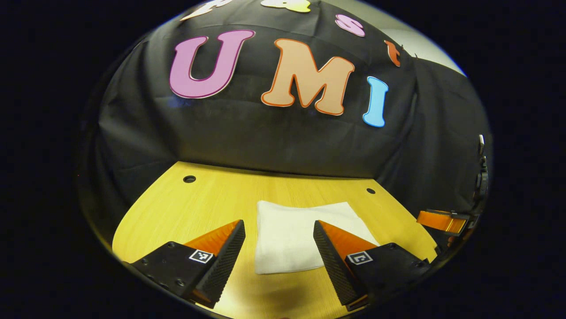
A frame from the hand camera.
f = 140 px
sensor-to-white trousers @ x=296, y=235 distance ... 0.33 m.
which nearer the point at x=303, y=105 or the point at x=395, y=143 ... The point at x=303, y=105.
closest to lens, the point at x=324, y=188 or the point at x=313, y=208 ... The point at x=313, y=208.
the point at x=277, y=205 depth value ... 0.44 m.
